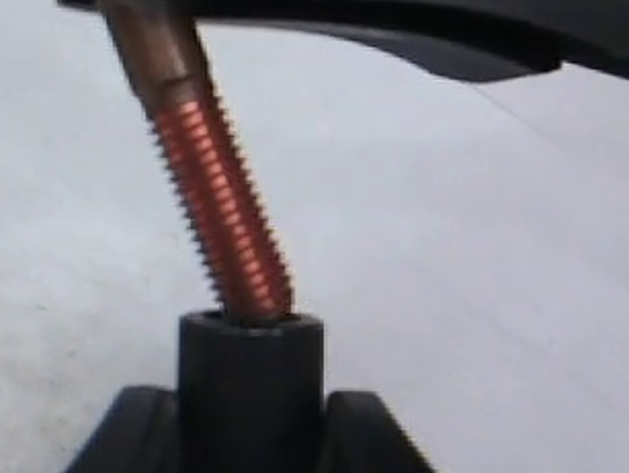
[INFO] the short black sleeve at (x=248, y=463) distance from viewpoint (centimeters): 11.2
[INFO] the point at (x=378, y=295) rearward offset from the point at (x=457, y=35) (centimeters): 41.7
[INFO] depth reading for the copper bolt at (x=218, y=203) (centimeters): 11.6
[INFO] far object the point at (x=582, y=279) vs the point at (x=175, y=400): point at (x=582, y=279)
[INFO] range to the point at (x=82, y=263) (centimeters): 48.3
